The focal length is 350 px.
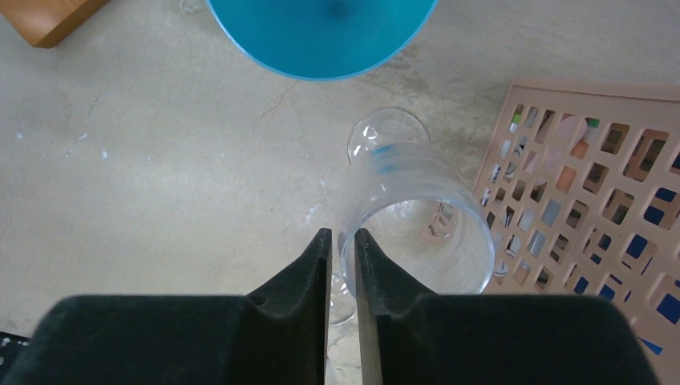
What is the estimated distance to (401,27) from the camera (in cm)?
12.2

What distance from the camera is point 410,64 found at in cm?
27.6

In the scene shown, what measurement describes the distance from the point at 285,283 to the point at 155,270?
12.32 inches

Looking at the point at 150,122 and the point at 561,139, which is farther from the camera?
the point at 150,122

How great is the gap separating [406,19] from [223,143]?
0.217 metres

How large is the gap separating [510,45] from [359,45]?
0.647ft

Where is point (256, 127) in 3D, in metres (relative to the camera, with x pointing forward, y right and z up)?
(0.293, -0.076, 0.059)

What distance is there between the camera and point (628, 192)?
15.1 centimetres

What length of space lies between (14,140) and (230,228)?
196 mm

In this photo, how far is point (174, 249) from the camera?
33.3cm

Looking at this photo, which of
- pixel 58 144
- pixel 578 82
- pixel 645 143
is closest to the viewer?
pixel 645 143

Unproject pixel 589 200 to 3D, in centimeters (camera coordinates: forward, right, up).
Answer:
(17.2, 12.2, -0.1)

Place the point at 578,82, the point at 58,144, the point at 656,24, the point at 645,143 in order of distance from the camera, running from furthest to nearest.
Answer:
the point at 58,144, the point at 656,24, the point at 578,82, the point at 645,143

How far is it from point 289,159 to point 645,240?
0.242 meters

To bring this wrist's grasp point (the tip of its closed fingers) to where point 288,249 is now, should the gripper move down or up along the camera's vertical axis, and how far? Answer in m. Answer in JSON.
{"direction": "down", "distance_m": 0.034}

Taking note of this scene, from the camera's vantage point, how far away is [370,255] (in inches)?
4.24

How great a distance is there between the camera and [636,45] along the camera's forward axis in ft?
0.888

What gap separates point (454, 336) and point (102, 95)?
13.51 inches

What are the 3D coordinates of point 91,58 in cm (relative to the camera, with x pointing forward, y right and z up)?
(27.5, -20.4, 11.1)

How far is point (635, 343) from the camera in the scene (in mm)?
32

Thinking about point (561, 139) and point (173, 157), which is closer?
point (561, 139)

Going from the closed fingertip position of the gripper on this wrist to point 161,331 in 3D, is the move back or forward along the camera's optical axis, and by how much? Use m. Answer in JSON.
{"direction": "back", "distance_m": 0.117}

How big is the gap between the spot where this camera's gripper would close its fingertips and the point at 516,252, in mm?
141

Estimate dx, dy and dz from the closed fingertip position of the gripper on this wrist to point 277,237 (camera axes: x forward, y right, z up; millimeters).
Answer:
(178, -64, -21)

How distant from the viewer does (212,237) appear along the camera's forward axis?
1.078ft

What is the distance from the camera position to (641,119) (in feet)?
0.501
